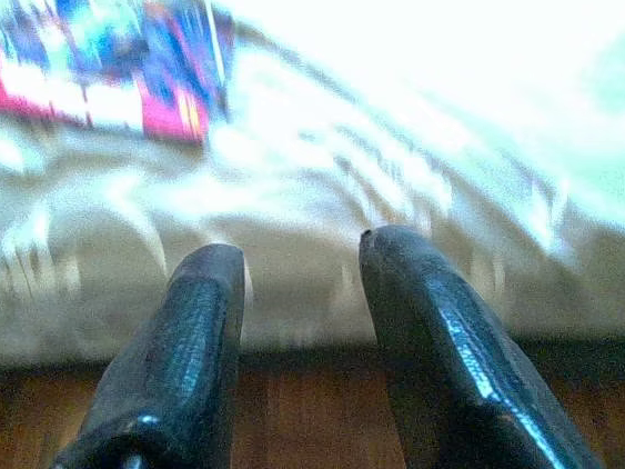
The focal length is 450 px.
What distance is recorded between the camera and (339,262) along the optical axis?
368 mm

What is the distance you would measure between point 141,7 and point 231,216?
21.3 cm

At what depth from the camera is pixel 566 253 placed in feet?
1.208

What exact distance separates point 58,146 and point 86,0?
14.7 centimetres

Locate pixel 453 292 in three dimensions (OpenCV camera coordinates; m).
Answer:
(0.021, 0.009, 0.069)

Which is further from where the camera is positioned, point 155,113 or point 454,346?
point 155,113

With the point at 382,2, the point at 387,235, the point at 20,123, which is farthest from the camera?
the point at 382,2

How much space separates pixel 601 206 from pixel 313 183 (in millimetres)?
227

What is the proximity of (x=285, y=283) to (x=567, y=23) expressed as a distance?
35.8 cm

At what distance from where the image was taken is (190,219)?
0.344m

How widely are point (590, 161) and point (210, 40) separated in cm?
33.2

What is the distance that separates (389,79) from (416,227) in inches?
5.15

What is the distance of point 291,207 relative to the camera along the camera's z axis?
1.141 feet

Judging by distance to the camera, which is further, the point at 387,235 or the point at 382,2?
the point at 382,2

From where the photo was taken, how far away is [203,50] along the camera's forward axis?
376 millimetres

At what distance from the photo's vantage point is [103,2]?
38.4 centimetres

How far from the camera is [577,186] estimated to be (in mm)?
354

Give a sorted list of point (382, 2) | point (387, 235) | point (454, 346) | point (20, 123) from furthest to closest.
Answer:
1. point (382, 2)
2. point (20, 123)
3. point (387, 235)
4. point (454, 346)

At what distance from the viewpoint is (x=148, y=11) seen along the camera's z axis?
385 millimetres

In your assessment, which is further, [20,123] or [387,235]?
[20,123]

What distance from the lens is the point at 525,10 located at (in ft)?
1.395

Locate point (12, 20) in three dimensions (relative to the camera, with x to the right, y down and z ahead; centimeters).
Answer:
(-26.1, -18.6, 37.0)

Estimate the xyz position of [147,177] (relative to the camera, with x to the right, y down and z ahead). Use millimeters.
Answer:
(-129, -44, 339)
